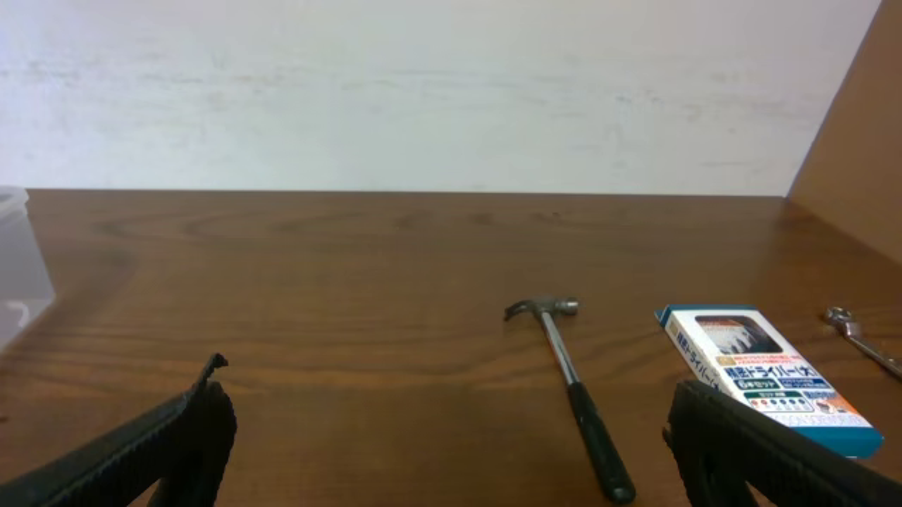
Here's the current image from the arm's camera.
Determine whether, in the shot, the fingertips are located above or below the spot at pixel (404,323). below
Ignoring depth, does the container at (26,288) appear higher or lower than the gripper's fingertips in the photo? higher
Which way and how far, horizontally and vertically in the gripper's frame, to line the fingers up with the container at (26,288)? 12.9 inches left, 4.0 inches down
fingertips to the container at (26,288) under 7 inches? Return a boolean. false
